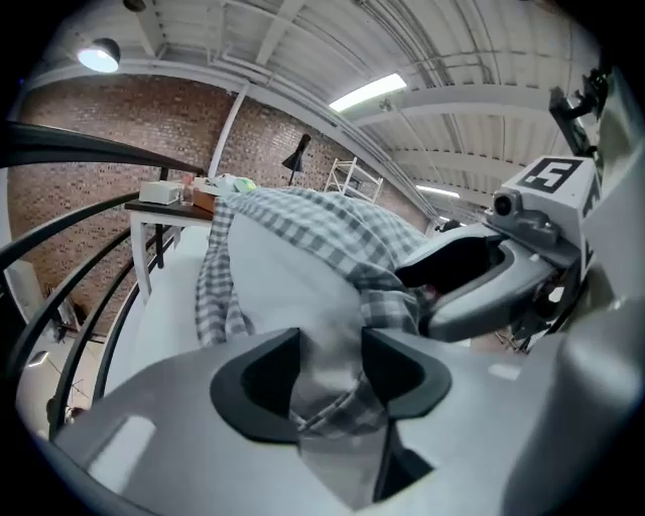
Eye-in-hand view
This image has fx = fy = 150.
**Would you say the surface at (333, 141) or the surface at (255, 178) is farther from the camera? Tell me briefly.**
the surface at (333, 141)

**Work out how far the surface at (380, 125) is from the camera's viewpoint. Use meters. Answer in a sentence.**
The depth is 2.44 m.

**For the log: distance between the surface at (411, 358) and the surface at (255, 178) in meters? Tell me briefly.**
3.00 m

**Distance from the surface at (249, 182) to the surface at (445, 142) in meters? Tell me briefly.**
About 3.49 m.

**Checking: how far is the surface at (445, 142) from my camera right now in meters? Tell me briefly.**
About 2.06 m from the camera.

**What's the depth of the surface at (249, 182) in this frame in meters? Tell me briefly.**
0.66 m or so.

